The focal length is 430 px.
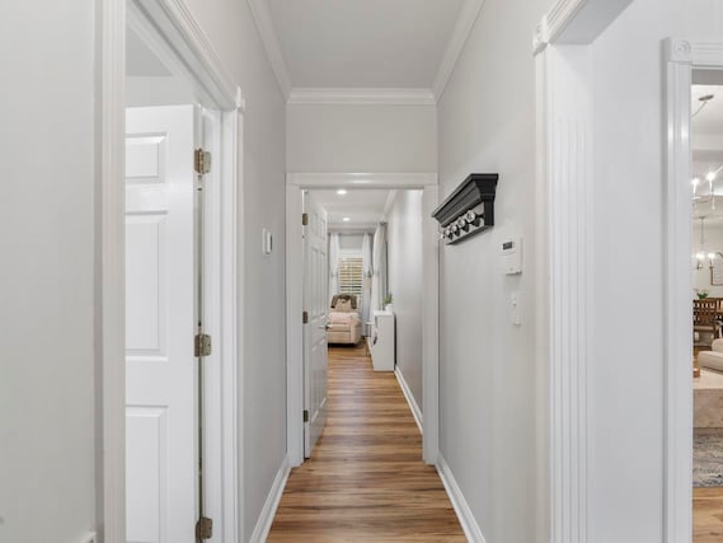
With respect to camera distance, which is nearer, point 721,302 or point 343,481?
point 343,481

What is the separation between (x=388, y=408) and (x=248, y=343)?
2.87 metres

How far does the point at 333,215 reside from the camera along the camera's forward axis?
26.6ft

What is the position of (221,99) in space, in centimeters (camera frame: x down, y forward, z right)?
(-65, 163, -53)

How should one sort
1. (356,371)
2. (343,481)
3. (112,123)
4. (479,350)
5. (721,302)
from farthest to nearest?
(721,302), (356,371), (343,481), (479,350), (112,123)

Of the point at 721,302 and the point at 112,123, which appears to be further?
the point at 721,302

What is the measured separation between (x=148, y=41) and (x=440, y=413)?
2.79 m

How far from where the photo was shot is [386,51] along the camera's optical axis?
2.60 m

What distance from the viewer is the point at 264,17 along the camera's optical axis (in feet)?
7.16

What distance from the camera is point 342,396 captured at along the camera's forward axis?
4.97m

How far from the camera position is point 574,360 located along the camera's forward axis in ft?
4.09

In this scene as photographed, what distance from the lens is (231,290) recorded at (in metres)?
1.71

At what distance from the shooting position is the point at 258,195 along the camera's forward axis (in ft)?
7.33

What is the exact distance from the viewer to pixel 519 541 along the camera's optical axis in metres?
1.55

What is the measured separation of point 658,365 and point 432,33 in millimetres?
2057

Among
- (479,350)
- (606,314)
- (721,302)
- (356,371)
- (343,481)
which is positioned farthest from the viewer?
(721,302)

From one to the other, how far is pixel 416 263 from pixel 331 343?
459 cm

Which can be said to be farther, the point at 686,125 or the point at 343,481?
the point at 343,481

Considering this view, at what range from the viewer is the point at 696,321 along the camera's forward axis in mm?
8276

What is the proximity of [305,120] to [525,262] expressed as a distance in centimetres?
224

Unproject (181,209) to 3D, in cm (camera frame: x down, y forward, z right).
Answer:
(-24, 168, -71)

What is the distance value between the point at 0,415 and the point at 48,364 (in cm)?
10

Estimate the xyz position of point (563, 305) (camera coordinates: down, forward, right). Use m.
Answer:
(0.10, 1.25, 0.59)
